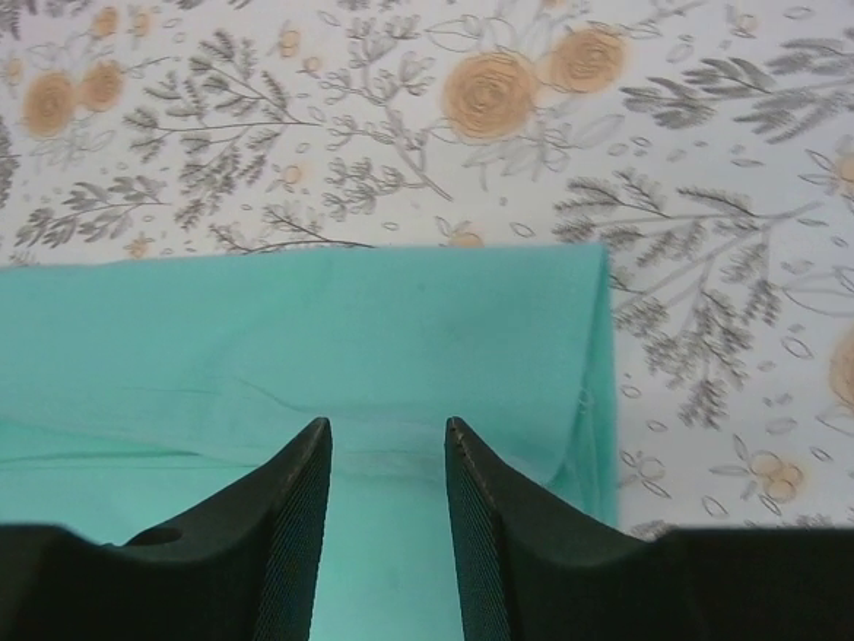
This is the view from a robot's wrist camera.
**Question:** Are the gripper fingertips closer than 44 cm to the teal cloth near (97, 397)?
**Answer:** Yes.

